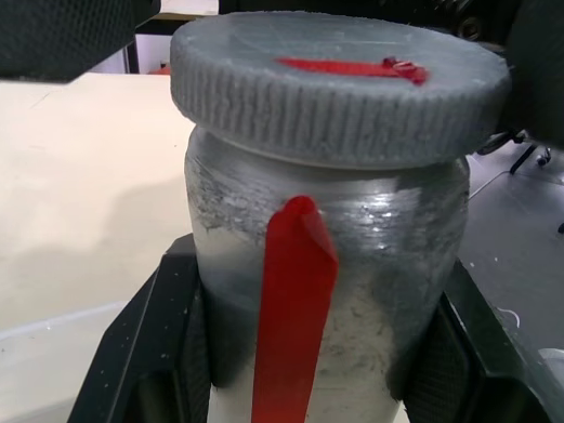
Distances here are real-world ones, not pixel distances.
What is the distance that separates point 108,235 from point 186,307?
0.27 meters

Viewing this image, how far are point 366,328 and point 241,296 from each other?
1.9 cm

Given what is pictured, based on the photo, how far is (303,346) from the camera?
0.202 feet

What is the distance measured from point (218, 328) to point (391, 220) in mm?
33

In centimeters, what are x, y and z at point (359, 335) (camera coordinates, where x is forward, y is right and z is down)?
(6.2, 1.1, 1.8)

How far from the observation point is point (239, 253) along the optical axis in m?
0.06

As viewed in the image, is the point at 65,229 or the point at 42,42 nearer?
the point at 42,42

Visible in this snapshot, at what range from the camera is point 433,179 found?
59mm

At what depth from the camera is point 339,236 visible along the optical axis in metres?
0.06

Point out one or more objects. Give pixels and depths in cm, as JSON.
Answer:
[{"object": "jar", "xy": [324, 313], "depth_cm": 5.9}]

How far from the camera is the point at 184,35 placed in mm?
63

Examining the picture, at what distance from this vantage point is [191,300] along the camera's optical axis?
0.216 ft

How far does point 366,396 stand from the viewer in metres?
0.07

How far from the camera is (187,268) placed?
72 mm

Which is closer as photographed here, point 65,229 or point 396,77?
point 396,77

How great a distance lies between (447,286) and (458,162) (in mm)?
21

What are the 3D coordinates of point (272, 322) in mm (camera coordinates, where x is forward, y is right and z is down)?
(60, -1, 16)
